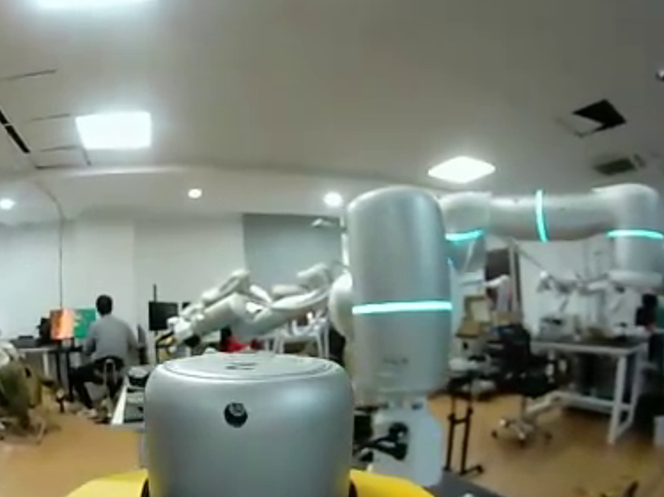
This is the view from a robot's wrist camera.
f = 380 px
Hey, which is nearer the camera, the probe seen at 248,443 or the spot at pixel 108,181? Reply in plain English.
That would be the probe seen at 248,443.
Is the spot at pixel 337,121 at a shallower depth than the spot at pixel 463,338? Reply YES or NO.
YES
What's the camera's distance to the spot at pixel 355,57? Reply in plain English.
Close to 7 ft.
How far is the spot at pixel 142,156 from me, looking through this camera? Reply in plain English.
It's 11 ft away.
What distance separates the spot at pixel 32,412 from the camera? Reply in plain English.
Roughly 8 ft from the viewpoint.
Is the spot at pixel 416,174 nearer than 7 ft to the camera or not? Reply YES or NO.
NO
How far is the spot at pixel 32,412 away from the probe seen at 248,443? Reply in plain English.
Straight line: 13 ft.
